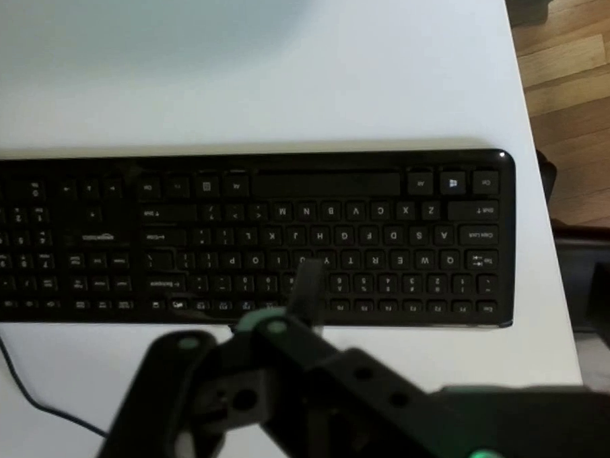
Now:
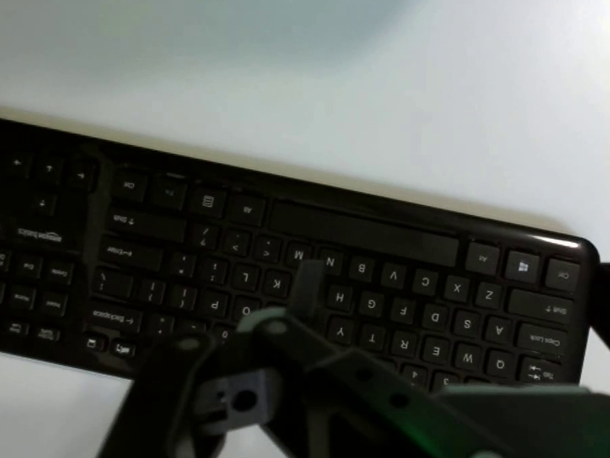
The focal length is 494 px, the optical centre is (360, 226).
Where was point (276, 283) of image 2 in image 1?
[271, 235]
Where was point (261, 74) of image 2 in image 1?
[219, 76]
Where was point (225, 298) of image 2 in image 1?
[238, 254]
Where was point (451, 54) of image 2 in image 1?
[363, 22]
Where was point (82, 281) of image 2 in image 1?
[136, 263]
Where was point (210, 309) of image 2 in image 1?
[230, 264]
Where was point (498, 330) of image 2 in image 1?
[443, 235]
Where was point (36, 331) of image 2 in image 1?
[117, 304]
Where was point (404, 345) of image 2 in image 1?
[375, 260]
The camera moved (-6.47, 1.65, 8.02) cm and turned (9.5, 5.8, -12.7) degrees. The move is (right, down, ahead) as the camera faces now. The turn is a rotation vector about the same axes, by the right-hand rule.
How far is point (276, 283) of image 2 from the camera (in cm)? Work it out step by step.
Match in image 1: (271, 235)
Lens distortion: small
With the camera's turn undone = (271, 235) rotated by (-9.5, -5.8, 12.7) degrees = (208, 292)
Shift in x = 208 - 276 = -68 px
Pixels from centre = 208 - 360 = -152 px
Depth = (focal length · move right - pixels from centre · move ahead) / shift = (494 · (-6.47) - (-152) · 8.02) / (-68) = (-3196.18 - (-1219.04)) / (-68) = -1977.14 / (-68) = 29.1 cm
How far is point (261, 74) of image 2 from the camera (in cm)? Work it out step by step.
Match in image 1: (219, 76)
Lens distortion: small
With the camera's turn undone = (219, 76) rotated by (-9.5, -5.8, 12.7) degrees = (198, 126)
Shift in x = 198 - 261 = -63 px
Pixels from centre = 198 - 360 = -162 px
Depth = (focal length · move right - pixels from centre · move ahead) / shift = (494 · (-6.47) - (-162) · 8.02) / (-63) = (-3196.18 - (-1299.24)) / (-63) = -1896.94 / (-63) = 30.1 cm
